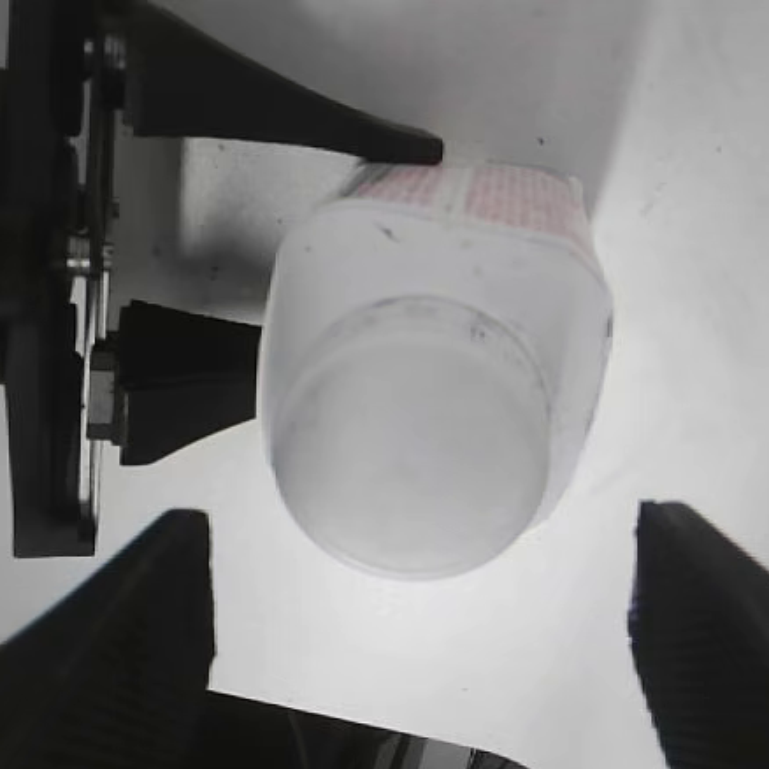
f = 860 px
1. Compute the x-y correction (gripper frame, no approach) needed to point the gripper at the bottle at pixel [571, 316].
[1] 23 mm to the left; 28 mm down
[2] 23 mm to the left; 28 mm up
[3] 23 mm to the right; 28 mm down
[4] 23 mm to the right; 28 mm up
[4]
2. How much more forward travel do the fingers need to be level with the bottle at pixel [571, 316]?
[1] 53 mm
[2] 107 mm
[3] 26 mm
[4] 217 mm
[3]
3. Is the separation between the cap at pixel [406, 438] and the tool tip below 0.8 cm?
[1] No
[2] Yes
[1]
